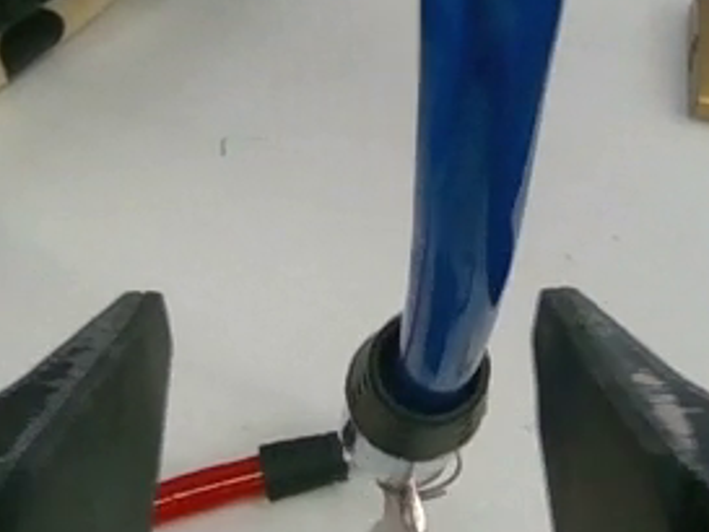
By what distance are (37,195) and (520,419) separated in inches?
7.63

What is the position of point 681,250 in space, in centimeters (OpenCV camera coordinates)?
(12.0, -0.6, 40.9)

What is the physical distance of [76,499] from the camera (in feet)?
0.310

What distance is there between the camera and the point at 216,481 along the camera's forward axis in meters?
0.345

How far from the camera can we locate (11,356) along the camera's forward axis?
38.0 centimetres

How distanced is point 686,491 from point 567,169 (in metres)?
0.357

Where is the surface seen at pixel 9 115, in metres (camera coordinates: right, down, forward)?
(-0.136, -0.060, 0.440)

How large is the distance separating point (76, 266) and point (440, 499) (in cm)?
15.2

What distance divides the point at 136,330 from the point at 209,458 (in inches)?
9.42

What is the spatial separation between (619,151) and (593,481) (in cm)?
34.9

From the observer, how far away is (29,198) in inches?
16.40

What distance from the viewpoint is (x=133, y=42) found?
0.464 metres

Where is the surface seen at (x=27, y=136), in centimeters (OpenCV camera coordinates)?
(-12.7, -5.1, 43.4)

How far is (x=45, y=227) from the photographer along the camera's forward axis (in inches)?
16.12

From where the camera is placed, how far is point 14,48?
438 millimetres

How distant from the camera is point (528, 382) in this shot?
1.238 ft

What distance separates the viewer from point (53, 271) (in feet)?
1.308
